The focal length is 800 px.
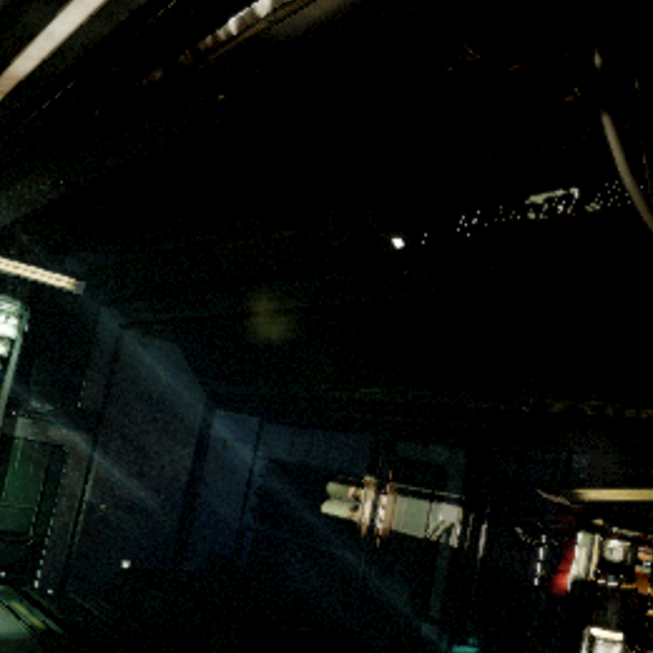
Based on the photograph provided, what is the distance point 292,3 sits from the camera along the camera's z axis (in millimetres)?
3910

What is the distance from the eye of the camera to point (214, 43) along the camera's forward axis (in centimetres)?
437

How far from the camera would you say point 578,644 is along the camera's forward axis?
7.84 m

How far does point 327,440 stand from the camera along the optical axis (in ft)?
40.6

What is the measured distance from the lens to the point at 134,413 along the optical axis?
1296 centimetres

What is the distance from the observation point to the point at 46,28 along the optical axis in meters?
3.52

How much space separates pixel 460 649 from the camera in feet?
31.2

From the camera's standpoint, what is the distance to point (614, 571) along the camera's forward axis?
20.1ft
